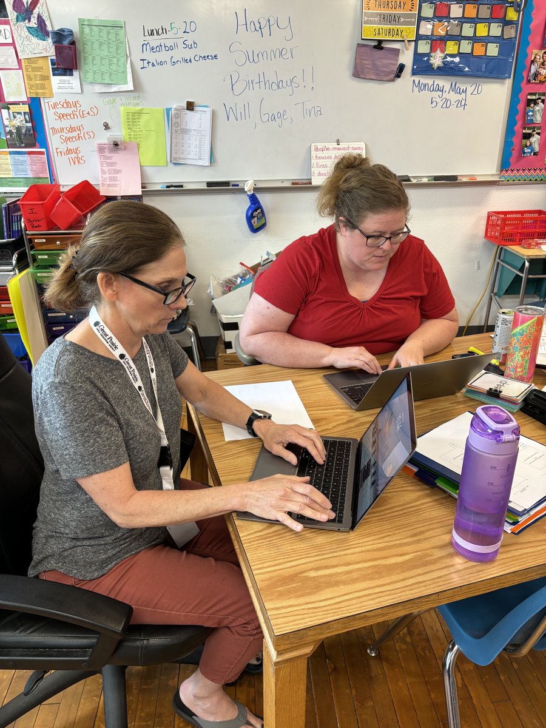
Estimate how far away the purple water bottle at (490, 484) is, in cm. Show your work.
Edge pixels: (498, 407), (473, 561)
True size ~ 23.8 cm
Apparent size = sqrt((498 - 473)**2 + (561 - 407)**2) = 156 px
Focal length ~ 520 px
Distance from the camera = focal length * true size / apparent size = 520 * 23.8 / 156 = 79.3 cm
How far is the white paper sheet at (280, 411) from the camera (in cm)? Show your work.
Edge pixels: (222, 426), (307, 411)
True size ~ 22.9 cm
Apparent size = sqrt((307 - 222)**2 + (426 - 411)**2) = 86 px
Distance from the camera = focal length * true size / apparent size = 520 * 22.9 / 86 = 138.5 cm
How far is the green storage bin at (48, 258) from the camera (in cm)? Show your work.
Edge pixels: (31, 254), (64, 253)
True size ~ 16.7 cm
Apparent size = sqrt((64 - 31)**2 + (254 - 253)**2) = 33 px
Distance from the camera = focal length * true size / apparent size = 520 * 16.7 / 33 = 263.2 cm
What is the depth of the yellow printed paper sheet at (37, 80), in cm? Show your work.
Edge pixels: (34, 57), (39, 98)
True size ~ 21.7 cm
Apparent size = sqrt((39 - 34)**2 + (98 - 57)**2) = 41 px
Distance from the camera = focal length * true size / apparent size = 520 * 21.7 / 41 = 275.2 cm
